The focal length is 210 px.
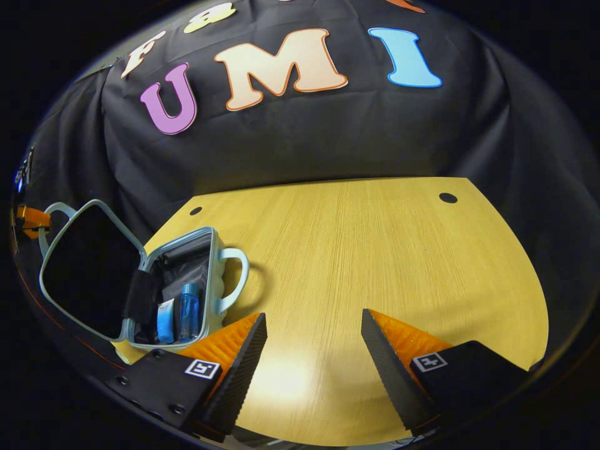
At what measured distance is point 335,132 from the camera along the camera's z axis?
0.537 m

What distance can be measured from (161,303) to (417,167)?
86.5cm

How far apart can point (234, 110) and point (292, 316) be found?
658 millimetres

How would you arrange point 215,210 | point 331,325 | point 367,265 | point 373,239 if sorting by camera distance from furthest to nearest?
point 215,210 → point 373,239 → point 367,265 → point 331,325

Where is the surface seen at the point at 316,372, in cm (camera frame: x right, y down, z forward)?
(2.1, 25.1, 22.3)

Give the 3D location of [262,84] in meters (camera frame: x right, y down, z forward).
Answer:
(-0.120, -0.484, 0.454)

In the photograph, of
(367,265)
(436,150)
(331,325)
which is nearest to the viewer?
(331,325)

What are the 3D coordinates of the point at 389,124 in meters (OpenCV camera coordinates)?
(0.259, -0.345, 0.483)

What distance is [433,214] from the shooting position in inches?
17.21

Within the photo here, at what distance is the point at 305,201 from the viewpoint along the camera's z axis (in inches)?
23.67

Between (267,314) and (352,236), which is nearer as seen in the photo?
(267,314)

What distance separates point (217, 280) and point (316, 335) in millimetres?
217

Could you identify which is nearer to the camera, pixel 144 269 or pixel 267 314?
pixel 267 314

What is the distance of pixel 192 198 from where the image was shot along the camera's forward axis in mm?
809

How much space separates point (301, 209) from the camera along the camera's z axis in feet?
1.873

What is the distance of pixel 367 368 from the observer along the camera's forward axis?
21.0 centimetres

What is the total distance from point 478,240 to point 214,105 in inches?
34.32

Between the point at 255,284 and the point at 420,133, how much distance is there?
66.3 cm

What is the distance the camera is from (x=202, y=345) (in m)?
0.087

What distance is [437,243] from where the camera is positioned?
0.362 m

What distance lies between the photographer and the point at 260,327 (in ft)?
0.417

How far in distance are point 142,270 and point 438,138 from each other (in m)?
0.954

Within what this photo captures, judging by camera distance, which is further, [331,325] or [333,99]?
[333,99]
